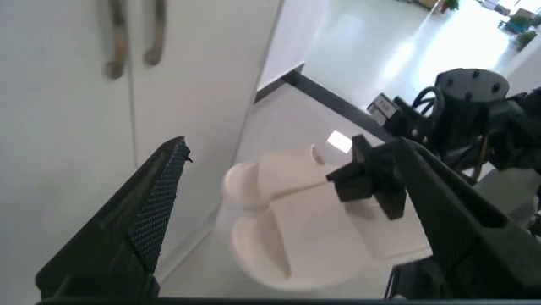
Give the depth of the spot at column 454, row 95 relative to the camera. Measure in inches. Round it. Approximately 11 in.
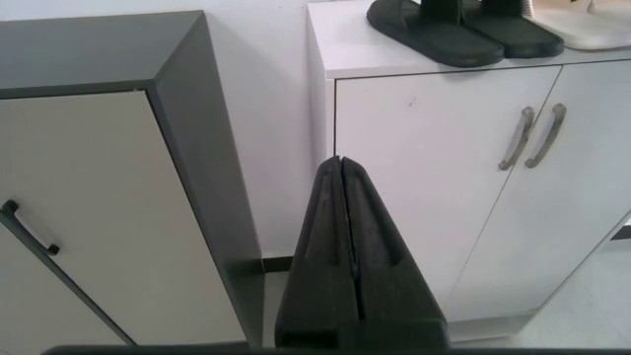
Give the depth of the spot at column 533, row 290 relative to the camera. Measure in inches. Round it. Approximately 27 in.
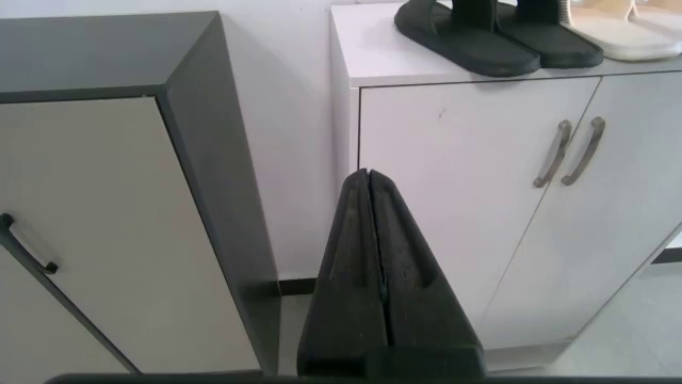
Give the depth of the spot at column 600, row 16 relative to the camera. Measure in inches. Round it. Approximately 15 in.
